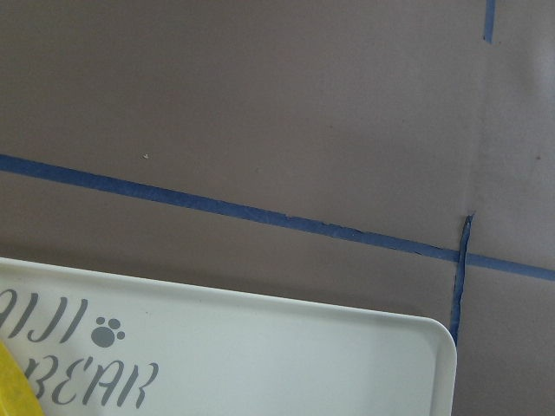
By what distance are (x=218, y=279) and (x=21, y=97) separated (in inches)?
6.81

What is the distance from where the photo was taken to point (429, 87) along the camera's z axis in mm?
353

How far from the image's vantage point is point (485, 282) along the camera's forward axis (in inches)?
14.19

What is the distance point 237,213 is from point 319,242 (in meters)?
0.068

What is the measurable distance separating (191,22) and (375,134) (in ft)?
0.547

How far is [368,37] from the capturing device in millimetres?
336

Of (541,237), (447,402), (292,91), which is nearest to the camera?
(292,91)

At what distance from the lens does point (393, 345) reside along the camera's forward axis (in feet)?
1.066

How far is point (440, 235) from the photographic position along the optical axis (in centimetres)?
34.8

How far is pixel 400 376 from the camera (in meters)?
0.325

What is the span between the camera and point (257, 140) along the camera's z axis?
11.84 inches

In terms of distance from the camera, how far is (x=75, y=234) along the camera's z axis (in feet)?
0.847

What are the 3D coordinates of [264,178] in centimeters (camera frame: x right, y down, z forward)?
(-1.0, -2.3, 30.1)

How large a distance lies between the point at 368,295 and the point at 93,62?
26.2 centimetres

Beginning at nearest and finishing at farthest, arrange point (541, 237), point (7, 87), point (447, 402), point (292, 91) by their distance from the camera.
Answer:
point (7, 87)
point (292, 91)
point (447, 402)
point (541, 237)

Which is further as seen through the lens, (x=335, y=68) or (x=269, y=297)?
(x=335, y=68)

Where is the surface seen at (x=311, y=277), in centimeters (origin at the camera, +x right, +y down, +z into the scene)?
(2.6, 5.2, 30.8)

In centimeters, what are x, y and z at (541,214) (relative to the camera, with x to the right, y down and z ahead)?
(25.4, 0.4, 38.7)

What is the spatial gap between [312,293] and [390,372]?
94 millimetres

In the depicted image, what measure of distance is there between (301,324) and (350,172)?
0.409 ft

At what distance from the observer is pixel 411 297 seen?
33.5 cm

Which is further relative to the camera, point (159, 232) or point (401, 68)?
point (401, 68)

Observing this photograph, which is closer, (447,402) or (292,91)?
(292,91)
